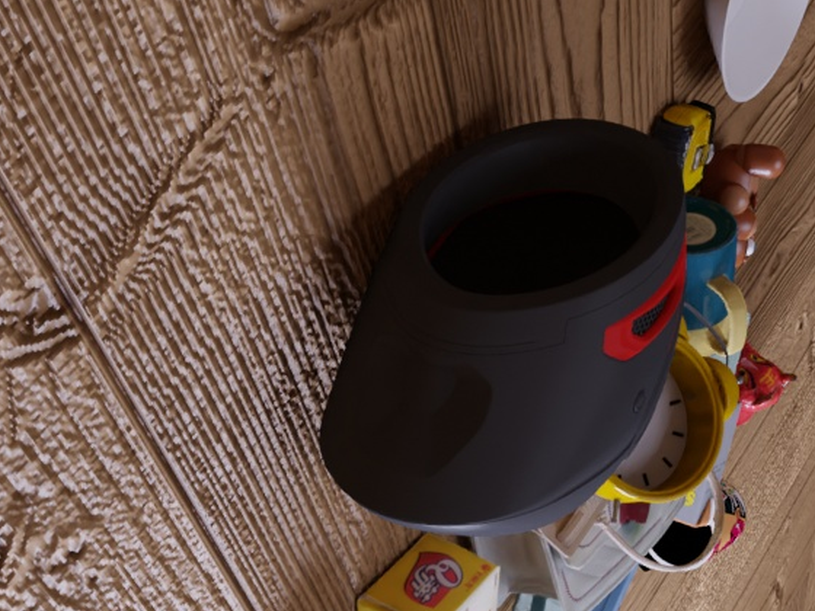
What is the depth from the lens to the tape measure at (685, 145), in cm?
100.8
